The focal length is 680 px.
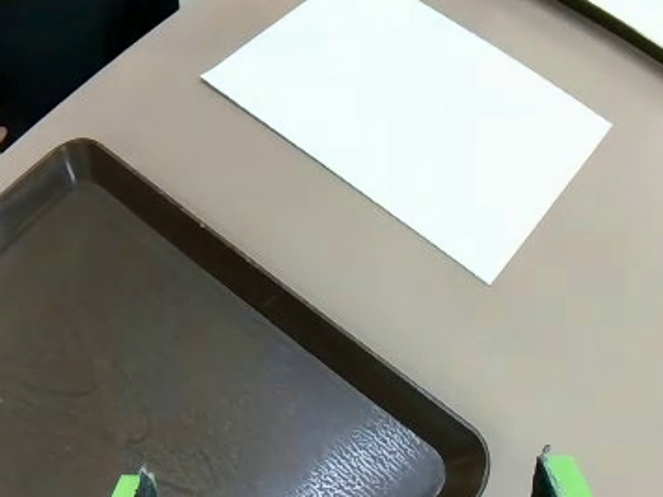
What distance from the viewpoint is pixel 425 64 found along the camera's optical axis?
1.906ft

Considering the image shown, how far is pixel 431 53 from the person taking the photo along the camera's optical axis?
58.9 cm

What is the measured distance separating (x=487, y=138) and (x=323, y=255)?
0.178m

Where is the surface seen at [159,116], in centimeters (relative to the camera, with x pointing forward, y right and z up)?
(53.6, -14.2, 11.0)

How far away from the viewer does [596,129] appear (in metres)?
0.561

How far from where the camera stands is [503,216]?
50.9cm

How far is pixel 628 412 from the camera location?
43.9 centimetres

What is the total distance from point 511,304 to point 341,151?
17.7 cm

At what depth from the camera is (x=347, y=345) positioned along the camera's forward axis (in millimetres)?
425

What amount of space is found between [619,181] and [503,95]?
125mm

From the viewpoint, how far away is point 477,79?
0.577 metres

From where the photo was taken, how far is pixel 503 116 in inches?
21.97

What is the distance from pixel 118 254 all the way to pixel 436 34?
34.9 cm

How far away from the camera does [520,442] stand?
425mm

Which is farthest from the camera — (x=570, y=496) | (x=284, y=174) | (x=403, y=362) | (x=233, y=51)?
(x=233, y=51)

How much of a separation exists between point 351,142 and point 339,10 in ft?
0.521

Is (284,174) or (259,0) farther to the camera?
(259,0)

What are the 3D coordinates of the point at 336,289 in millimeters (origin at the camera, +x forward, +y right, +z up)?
(472, 3, -29)

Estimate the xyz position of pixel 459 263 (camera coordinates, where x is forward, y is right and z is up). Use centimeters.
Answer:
(48.7, 9.4, -1.1)

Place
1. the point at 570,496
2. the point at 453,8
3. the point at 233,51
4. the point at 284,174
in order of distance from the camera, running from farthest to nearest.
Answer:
the point at 453,8 → the point at 233,51 → the point at 284,174 → the point at 570,496

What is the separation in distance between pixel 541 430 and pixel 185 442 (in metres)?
0.237

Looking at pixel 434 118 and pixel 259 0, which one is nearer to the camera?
pixel 434 118

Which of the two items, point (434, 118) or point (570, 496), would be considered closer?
point (570, 496)
